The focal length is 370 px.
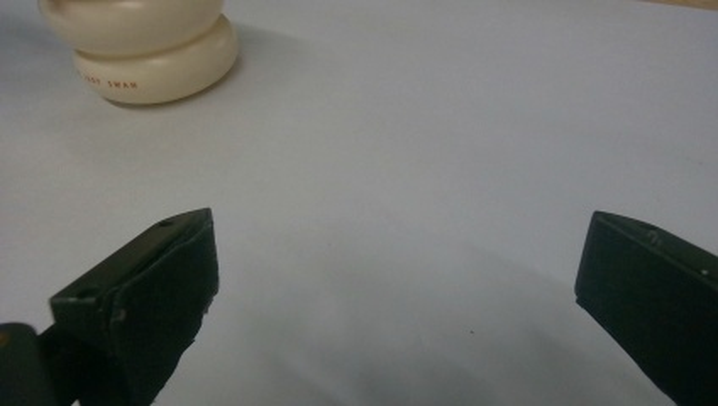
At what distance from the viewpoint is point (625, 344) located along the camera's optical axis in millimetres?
71

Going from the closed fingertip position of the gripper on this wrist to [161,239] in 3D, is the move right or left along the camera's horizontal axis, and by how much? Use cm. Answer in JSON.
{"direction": "left", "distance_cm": 4.6}

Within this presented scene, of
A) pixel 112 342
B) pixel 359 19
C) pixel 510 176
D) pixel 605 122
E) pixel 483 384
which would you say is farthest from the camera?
pixel 359 19

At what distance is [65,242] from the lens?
165 mm

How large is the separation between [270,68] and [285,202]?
0.132 metres

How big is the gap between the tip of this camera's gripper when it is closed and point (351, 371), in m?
0.053

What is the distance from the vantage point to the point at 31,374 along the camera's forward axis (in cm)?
5.2

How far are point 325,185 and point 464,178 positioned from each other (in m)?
0.068

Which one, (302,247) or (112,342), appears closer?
(112,342)

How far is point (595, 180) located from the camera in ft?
0.579

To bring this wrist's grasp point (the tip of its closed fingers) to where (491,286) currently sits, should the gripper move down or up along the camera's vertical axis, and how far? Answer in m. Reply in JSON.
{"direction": "down", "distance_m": 0.026}

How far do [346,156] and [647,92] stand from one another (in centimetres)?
18.9

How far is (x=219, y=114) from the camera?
0.745 feet

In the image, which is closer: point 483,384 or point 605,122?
point 483,384

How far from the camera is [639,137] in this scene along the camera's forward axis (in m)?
0.195

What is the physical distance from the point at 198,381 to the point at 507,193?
0.487 feet

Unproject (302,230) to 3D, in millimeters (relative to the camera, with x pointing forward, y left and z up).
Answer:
(165, 25, -13)

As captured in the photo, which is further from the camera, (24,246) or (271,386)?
(24,246)

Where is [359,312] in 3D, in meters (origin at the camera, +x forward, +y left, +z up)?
(0.138, -0.001, -0.041)

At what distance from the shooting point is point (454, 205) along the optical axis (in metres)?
0.170

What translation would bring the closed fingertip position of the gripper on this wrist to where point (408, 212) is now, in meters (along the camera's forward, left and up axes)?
(0.056, -0.014, 0.002)

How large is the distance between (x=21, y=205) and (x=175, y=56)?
0.111 metres

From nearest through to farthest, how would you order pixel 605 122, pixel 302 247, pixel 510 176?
pixel 302 247 → pixel 510 176 → pixel 605 122

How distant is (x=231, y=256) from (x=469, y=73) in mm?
191

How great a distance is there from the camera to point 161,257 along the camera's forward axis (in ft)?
0.213

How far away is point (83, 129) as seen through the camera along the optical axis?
0.223 m

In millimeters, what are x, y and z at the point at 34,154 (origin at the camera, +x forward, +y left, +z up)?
(209, 185, 27)
